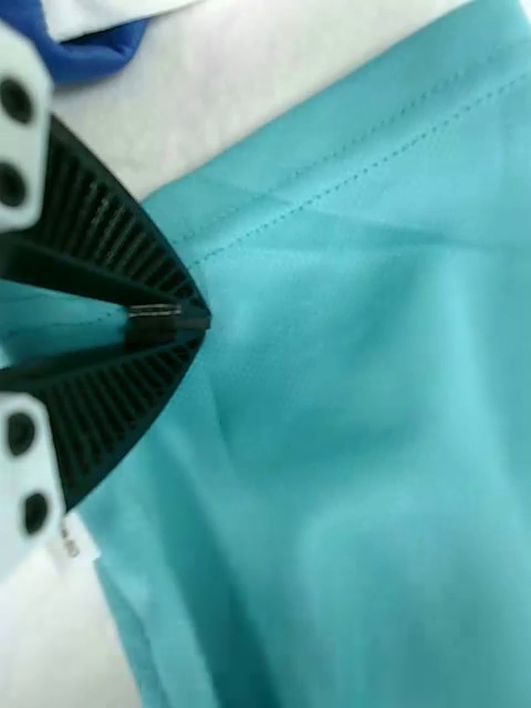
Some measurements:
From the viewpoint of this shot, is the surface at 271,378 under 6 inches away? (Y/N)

Y

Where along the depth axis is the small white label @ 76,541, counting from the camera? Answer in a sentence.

The small white label @ 76,541 has a depth from the camera of 4.8 inches.

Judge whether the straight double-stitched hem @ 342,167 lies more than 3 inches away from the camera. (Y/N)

Y

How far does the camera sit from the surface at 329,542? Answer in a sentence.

The surface at 329,542 appears at a camera distance of 4.6 inches.

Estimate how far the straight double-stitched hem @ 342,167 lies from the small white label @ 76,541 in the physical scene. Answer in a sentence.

The vector from the small white label @ 76,541 to the straight double-stitched hem @ 342,167 has a length of 4.4 inches.

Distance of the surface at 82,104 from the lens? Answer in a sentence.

The surface at 82,104 is at a depth of 5.2 inches.

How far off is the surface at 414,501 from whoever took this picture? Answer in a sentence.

The surface at 414,501 lies at roughly 4.6 inches from the camera.

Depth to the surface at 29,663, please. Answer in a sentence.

The surface at 29,663 has a depth from the camera of 4.7 inches.

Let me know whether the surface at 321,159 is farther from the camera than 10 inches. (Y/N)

N

